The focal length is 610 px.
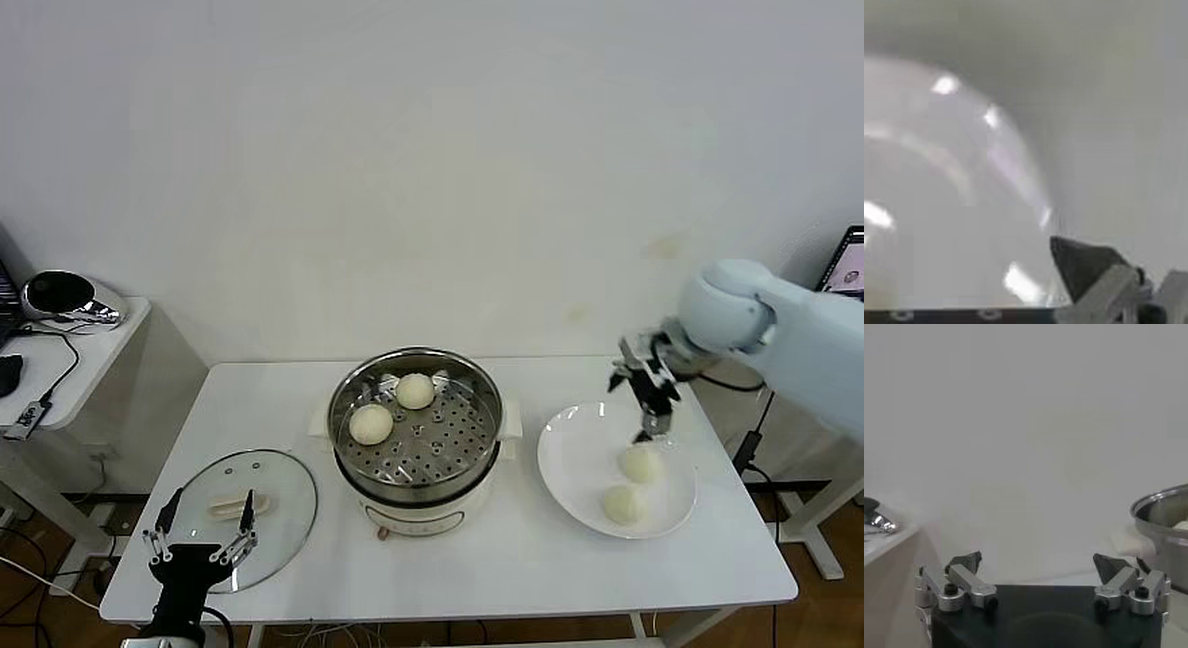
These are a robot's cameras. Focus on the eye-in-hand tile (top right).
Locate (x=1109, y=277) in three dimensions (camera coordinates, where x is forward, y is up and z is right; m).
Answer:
(0.192, -0.034, 0.023)

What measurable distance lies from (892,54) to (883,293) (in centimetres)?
18.1

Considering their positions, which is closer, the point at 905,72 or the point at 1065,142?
the point at 905,72

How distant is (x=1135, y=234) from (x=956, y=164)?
0.570 feet

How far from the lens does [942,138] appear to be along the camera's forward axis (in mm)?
458

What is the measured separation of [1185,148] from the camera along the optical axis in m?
0.559

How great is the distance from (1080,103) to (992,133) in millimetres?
89

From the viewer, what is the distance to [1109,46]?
51.9 centimetres

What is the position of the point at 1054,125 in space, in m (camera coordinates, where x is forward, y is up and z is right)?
(0.506, 0.029, 0.021)

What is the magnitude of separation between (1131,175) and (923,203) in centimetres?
18.2

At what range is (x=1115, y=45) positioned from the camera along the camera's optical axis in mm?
521

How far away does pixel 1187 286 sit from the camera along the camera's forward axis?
0.607ft

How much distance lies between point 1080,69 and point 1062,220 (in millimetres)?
124

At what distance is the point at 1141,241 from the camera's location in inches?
21.72

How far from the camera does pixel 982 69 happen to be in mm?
475

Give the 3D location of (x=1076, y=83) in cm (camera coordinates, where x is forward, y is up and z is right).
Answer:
(51.0, 6.4, 3.9)

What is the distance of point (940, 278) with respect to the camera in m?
0.477

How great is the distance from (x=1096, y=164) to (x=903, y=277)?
0.183m

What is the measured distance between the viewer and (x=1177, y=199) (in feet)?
1.842
